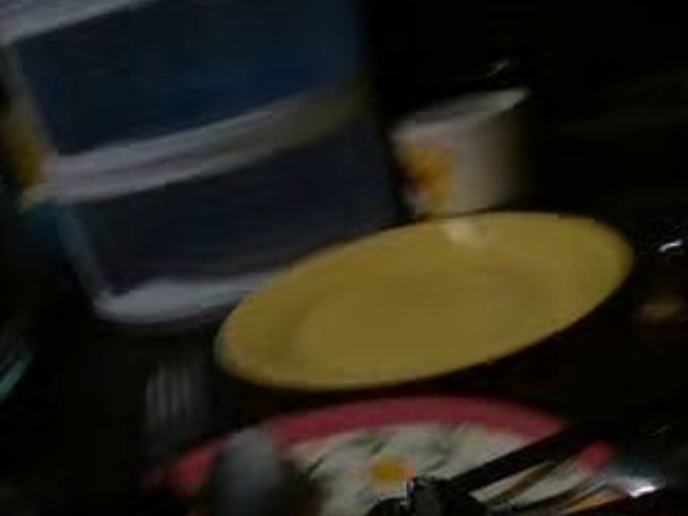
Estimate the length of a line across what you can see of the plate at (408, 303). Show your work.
True size ≈ 21.6 cm
Edge pixels: (216, 352), (628, 249)
Apparent size = √((628 − 216)² + (352 − 249)²) = 425 px
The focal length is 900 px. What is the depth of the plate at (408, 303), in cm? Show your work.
Depth = focal length × true size / apparent size = 900 × 21.6 / 425 = 45.7 cm
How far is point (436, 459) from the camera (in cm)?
33.7
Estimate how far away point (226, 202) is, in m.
0.59
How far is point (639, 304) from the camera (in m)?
0.44
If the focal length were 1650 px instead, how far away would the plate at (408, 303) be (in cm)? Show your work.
Depth = focal length × true size / apparent size = 1650 × 21.6 / 425 = 83.9 cm
